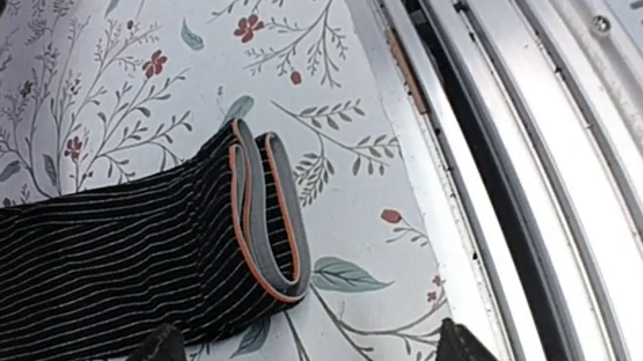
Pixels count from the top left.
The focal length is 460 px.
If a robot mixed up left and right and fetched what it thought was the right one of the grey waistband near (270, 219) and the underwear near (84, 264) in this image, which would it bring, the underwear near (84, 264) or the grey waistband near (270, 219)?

the underwear

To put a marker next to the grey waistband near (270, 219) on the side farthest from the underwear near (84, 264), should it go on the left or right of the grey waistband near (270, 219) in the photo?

right

